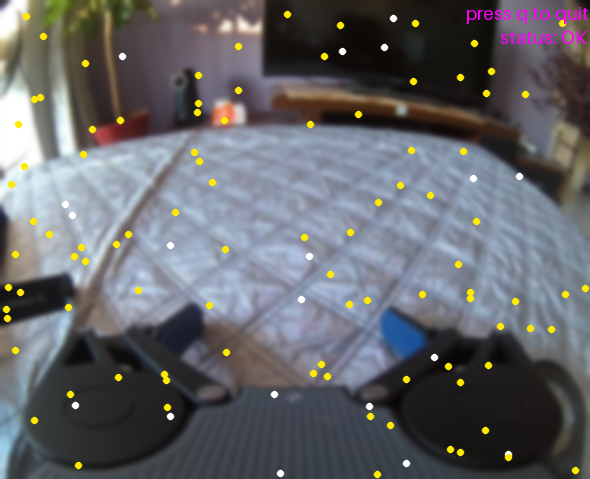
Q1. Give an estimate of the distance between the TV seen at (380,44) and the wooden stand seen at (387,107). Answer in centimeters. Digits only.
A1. 29.0

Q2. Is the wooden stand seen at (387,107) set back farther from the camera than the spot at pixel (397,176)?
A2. yes

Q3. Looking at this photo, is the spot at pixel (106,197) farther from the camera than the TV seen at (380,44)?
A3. no

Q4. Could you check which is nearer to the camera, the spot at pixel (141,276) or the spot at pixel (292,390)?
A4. spot at pixel (292,390)

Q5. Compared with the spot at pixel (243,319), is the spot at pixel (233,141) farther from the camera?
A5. yes

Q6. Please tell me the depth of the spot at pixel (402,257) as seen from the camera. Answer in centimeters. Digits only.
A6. 19.5

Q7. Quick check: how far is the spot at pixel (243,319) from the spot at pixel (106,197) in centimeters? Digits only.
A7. 22.6

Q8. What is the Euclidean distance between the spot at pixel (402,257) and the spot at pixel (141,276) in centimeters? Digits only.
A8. 18.5

